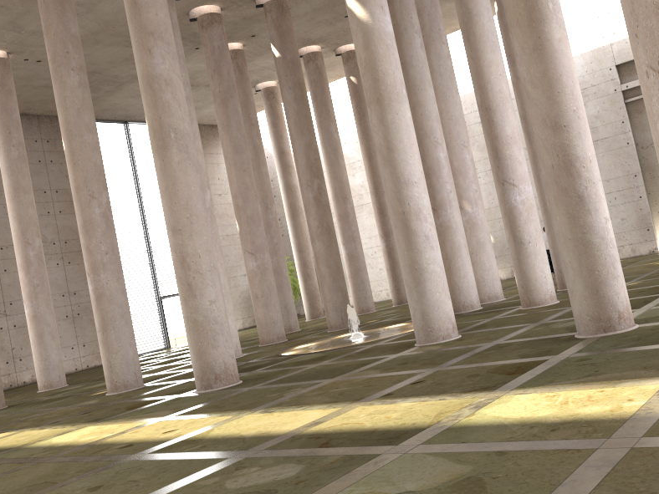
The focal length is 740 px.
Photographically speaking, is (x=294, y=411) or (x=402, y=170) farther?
(x=402, y=170)

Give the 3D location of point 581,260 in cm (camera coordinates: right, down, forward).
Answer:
(352, 19, 1025)

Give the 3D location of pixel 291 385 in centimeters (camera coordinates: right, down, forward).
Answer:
(-60, 220, 1190)

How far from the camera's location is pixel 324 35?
27478 mm

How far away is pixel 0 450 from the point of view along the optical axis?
38.1 ft

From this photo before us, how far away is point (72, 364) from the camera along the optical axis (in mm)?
29762

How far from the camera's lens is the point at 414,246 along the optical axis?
13575mm

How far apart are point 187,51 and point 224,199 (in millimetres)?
12208

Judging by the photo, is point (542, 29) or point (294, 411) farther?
point (542, 29)

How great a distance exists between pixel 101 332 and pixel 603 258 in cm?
1133

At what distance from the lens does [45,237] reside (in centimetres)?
2983

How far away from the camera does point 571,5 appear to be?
28.6m

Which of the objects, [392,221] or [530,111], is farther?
[392,221]

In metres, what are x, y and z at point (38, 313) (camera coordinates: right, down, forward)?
(-8.70, 1.99, 22.67)

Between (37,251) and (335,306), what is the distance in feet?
30.3

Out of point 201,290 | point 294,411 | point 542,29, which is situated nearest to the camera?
point 294,411

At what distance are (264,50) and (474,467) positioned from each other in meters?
24.6

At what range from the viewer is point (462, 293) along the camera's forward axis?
19.0m

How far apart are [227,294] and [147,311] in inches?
560

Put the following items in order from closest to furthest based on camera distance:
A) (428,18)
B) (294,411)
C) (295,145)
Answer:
(294,411) < (428,18) < (295,145)

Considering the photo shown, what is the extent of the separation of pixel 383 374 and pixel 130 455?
3855 mm

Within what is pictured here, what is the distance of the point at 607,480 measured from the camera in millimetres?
4458

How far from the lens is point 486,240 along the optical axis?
2061cm
